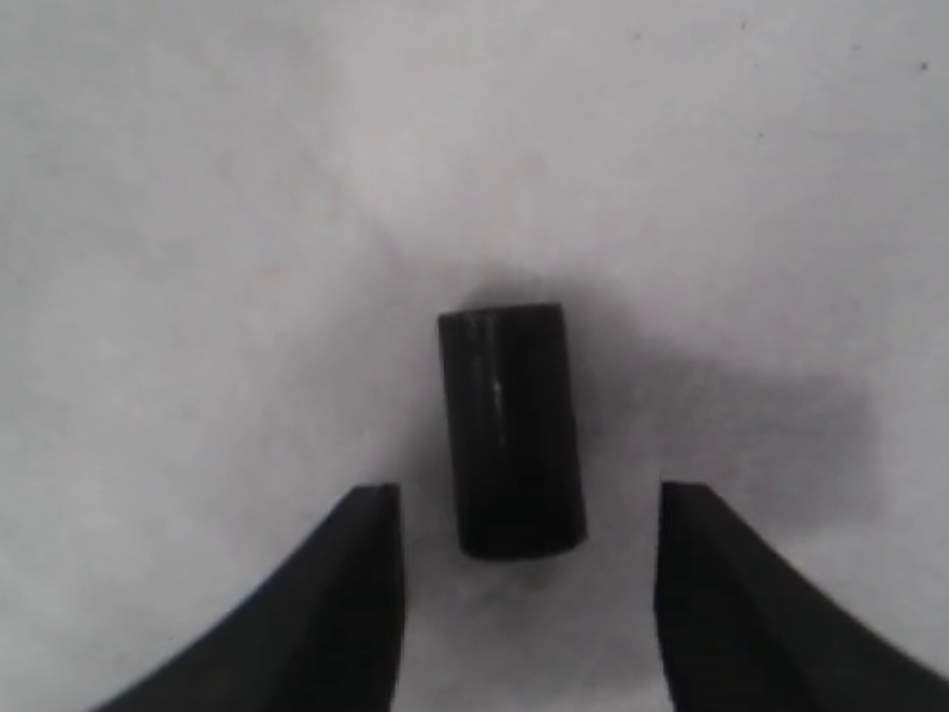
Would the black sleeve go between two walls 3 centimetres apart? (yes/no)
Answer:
yes
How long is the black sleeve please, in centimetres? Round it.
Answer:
approximately 3 centimetres
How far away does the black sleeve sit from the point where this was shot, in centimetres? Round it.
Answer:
approximately 11 centimetres
